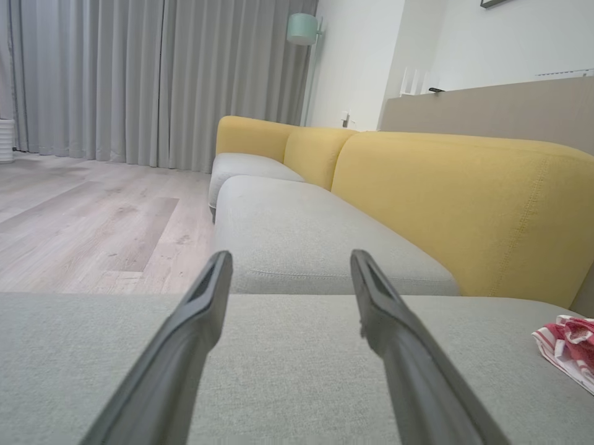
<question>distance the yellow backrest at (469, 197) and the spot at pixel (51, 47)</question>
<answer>152.3 in</answer>
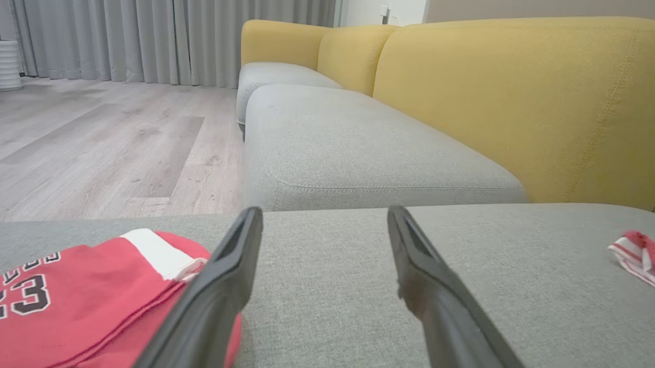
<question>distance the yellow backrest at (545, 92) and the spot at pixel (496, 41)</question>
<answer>9.5 in</answer>
